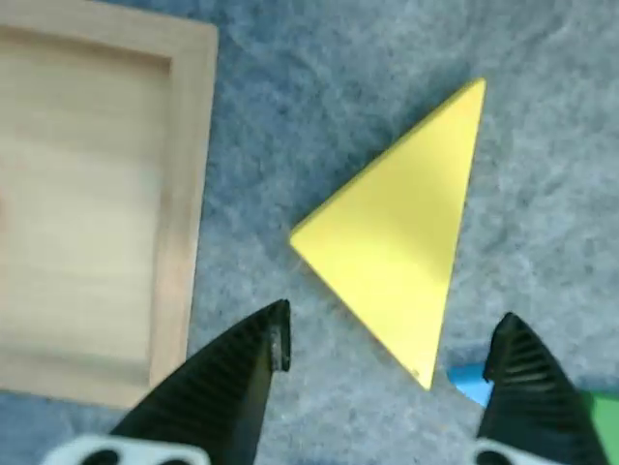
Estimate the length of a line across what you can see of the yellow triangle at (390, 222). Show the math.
Real size ≈ 4.2 cm
Edges: (317, 209), (459, 235)
Size in the image = √((459 - 317)² + (235 - 209)²) = 144 px
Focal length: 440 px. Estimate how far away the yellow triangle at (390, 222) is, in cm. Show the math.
Distance from the camera = focal length · real size / size in the image = 440 · 4.2 / 144 = 12.8 cm
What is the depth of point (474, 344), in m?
0.148
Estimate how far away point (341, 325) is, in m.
0.146
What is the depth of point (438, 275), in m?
0.131
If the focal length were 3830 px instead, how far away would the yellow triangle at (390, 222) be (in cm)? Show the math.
Distance from the camera = focal length · real size / size in the image = 3830 · 4.2 / 144 = 111.7 cm
